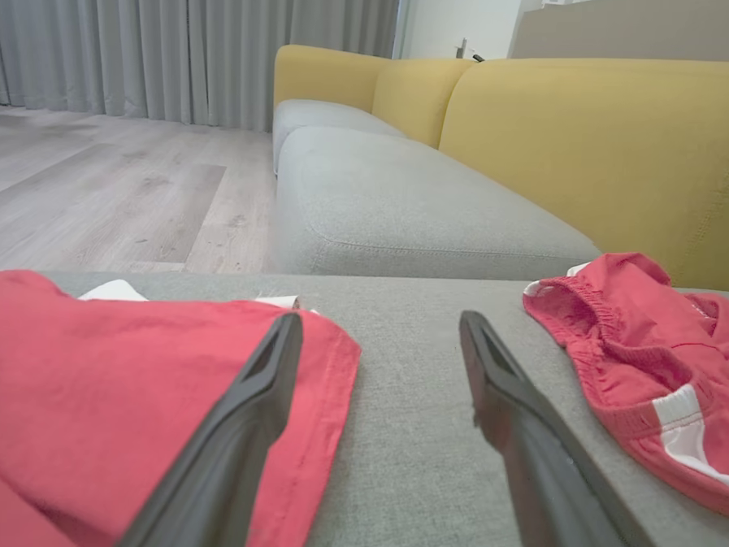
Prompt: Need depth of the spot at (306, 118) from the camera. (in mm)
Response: 1688mm

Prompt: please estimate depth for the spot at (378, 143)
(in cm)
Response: 117.6cm

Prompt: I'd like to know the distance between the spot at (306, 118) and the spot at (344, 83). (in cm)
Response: 106.2cm

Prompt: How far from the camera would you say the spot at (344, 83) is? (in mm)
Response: 2580mm

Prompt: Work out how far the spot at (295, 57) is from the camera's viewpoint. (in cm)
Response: 260.4cm

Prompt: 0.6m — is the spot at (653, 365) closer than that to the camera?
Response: yes

